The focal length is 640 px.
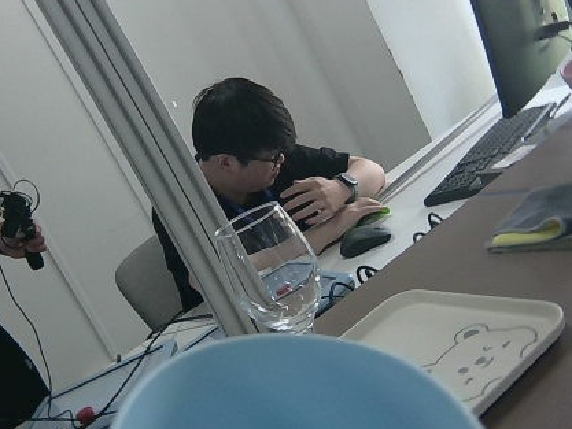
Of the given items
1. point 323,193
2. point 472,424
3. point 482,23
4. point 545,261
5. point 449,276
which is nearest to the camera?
point 472,424

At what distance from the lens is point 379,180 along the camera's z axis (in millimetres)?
1542

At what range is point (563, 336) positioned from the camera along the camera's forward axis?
0.537 meters

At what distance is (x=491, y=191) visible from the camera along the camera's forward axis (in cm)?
91.3

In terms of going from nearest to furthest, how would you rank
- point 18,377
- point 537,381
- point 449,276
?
point 537,381, point 449,276, point 18,377

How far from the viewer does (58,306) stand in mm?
2413

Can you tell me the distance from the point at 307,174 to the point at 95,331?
4.486ft

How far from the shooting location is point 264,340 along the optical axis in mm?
194

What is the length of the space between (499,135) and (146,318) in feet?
3.202

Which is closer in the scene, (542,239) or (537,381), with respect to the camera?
(537,381)

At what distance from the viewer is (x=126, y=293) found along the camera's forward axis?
165.7 centimetres

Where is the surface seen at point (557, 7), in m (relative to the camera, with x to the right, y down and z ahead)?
(0.527, -0.403, 1.277)

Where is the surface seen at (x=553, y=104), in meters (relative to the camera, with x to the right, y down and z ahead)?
(0.598, -0.247, 1.477)

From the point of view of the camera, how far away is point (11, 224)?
1228 millimetres

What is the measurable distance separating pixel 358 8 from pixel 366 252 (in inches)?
57.85

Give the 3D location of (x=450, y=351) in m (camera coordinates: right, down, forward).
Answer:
(0.147, 0.123, 0.588)

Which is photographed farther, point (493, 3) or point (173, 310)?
point (173, 310)

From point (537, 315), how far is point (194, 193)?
1.172 ft

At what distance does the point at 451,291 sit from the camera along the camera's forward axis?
699 mm

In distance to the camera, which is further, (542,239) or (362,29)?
(362,29)

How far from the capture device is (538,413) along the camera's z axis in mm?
468

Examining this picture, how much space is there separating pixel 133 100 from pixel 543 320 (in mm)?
448

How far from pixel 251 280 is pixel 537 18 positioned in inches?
36.36
